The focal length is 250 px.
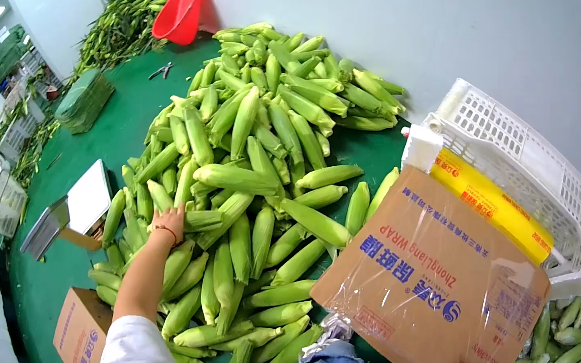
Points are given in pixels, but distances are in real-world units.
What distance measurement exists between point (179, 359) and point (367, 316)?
1.857ft

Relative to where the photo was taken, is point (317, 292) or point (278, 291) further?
point (278, 291)

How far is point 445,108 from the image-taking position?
1.313 feet

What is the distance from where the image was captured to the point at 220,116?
0.73 meters

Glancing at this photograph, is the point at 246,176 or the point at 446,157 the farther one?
the point at 246,176

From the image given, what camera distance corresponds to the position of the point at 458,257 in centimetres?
39.2

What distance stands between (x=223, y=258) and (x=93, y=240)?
2.026 feet

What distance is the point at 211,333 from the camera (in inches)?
21.26

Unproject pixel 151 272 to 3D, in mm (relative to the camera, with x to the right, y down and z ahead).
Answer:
(-234, 149, 353)

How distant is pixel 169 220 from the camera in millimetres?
546

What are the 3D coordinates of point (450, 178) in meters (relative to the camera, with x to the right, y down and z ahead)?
(0.366, -0.008, 0.492)

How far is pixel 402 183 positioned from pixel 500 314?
37.0 centimetres

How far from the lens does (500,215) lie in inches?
16.55

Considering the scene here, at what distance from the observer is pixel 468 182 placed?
47.2 centimetres

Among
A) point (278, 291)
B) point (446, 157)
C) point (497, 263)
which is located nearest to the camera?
point (497, 263)

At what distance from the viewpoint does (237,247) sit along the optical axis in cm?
64.8

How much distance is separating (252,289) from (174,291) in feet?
0.76

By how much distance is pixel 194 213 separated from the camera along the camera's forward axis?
1.981 ft

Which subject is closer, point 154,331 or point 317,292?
point 154,331

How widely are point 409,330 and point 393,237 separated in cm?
18.1

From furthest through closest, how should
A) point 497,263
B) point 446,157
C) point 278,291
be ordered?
point 278,291, point 446,157, point 497,263

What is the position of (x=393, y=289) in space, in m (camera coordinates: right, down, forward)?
(0.181, 0.191, 0.390)

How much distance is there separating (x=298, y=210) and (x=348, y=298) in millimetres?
317
